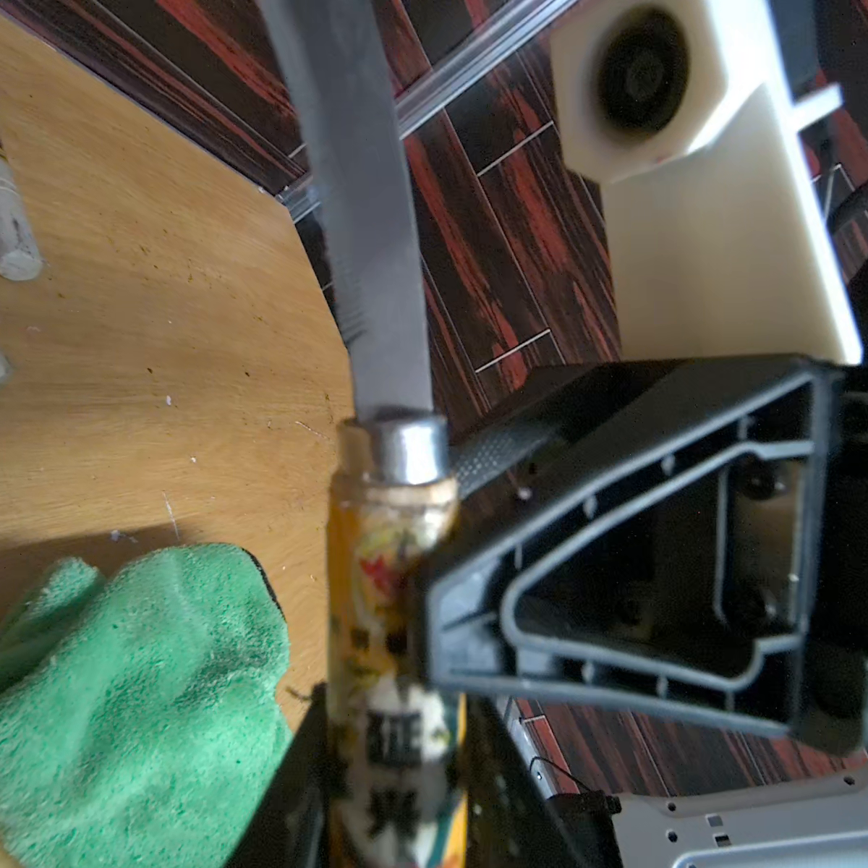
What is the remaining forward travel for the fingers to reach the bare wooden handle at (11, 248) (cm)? about 22.9 cm
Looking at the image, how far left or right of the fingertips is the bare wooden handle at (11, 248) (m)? left: 0.216 m
